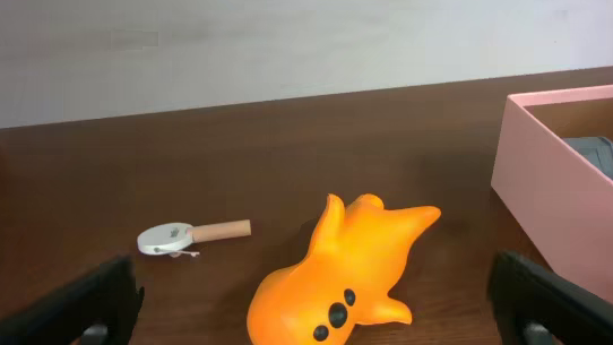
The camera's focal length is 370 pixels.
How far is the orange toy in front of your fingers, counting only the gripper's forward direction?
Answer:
approximately 8.2 cm
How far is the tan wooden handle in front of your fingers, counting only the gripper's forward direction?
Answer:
approximately 19.9 cm
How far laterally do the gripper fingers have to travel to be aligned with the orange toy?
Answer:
0.2 cm to the right
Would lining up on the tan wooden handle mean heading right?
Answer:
no
